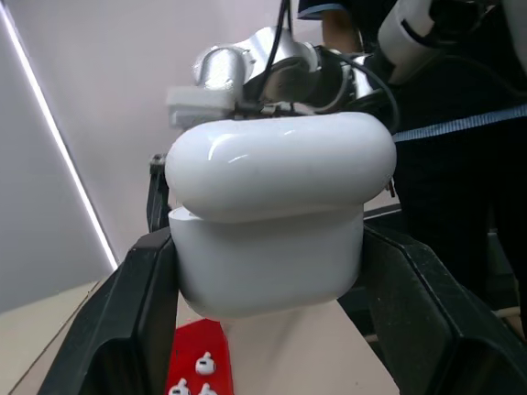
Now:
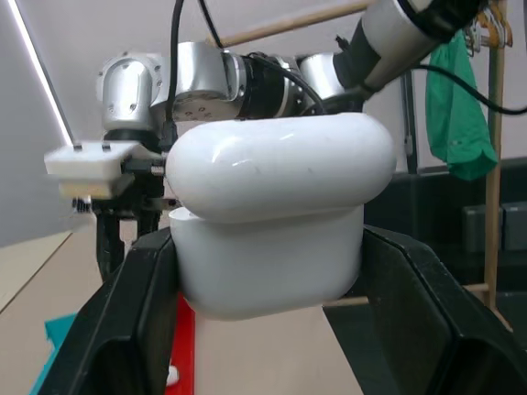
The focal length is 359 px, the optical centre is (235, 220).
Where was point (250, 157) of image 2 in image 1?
moved
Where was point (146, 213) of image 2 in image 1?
hidden
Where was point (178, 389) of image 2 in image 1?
out of view
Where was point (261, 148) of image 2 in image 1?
moved
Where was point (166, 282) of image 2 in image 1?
on the gripper
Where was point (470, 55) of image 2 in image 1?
hidden
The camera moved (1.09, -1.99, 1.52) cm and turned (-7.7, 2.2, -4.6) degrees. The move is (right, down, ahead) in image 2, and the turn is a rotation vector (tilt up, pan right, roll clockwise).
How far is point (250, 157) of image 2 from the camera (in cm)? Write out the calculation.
Same point in image 1: it moved, so can't triangulate
Depth ≈ 7.0 cm
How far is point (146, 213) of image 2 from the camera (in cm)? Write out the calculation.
Same point in image 1: hidden, so can't triangulate
Depth ≈ 27.6 cm
